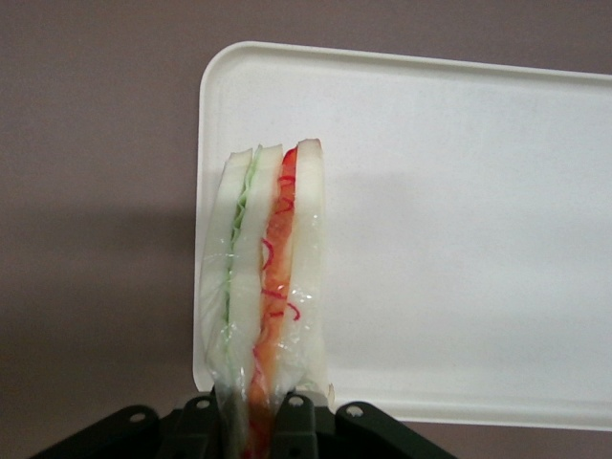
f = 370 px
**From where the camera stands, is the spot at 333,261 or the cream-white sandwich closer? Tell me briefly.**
The cream-white sandwich, it seems.

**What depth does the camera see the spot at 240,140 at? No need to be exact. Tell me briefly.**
Its depth is about 26 centimetres.

